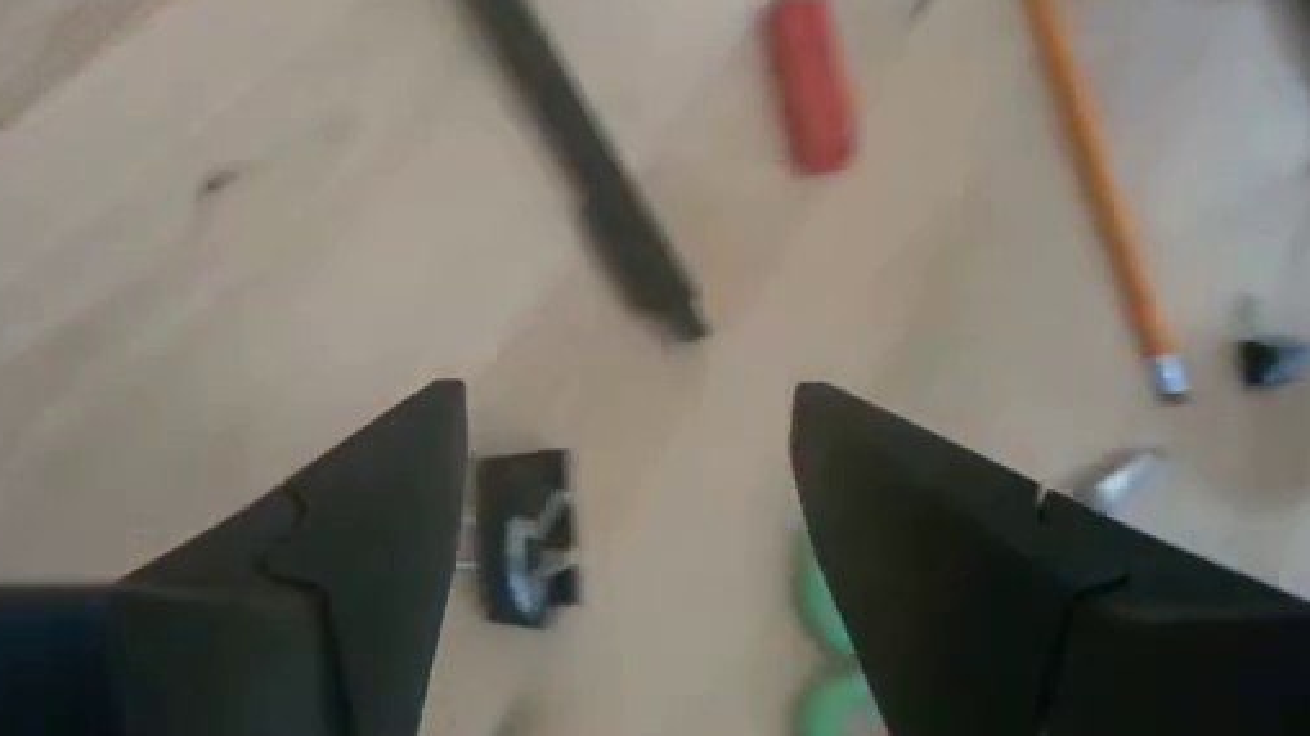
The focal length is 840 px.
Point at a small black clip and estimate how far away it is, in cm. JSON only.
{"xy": [531, 531], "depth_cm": 16.3}
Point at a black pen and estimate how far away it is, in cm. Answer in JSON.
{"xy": [539, 75], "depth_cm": 18.4}
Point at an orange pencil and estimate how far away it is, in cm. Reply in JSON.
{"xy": [1095, 165], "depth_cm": 30.3}
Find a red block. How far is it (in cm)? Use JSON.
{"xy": [811, 81], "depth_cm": 22.2}
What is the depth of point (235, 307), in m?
0.147
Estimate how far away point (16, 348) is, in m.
0.129
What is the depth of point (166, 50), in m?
0.146
